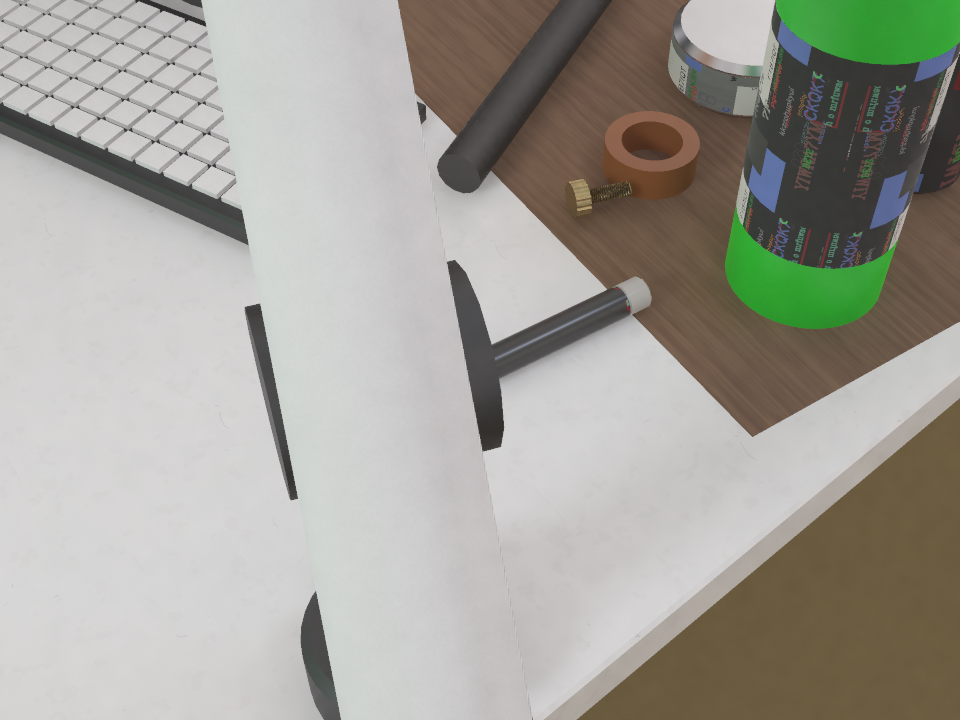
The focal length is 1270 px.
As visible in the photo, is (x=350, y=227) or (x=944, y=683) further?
(x=944, y=683)

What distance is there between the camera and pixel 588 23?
2.418 feet

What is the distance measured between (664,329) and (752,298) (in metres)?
0.045

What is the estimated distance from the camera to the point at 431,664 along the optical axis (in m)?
0.267

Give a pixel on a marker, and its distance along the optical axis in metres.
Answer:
[570,325], 0.584 metres

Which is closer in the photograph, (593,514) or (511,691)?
(511,691)

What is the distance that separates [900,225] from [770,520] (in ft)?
0.493

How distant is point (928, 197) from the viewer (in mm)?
661

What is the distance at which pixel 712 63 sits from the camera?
68.4 cm

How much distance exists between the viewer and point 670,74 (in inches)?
28.41

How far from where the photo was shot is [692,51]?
691 mm

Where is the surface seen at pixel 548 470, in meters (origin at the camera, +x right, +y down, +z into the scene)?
(0.030, 0.048, 0.548)

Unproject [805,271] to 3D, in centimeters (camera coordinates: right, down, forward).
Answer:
(14.7, -4.0, 57.4)

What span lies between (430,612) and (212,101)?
48.6cm

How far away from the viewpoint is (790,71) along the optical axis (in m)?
0.512

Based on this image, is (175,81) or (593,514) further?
(175,81)

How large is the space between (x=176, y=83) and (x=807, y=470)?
39.9cm

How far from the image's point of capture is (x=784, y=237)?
56.6cm
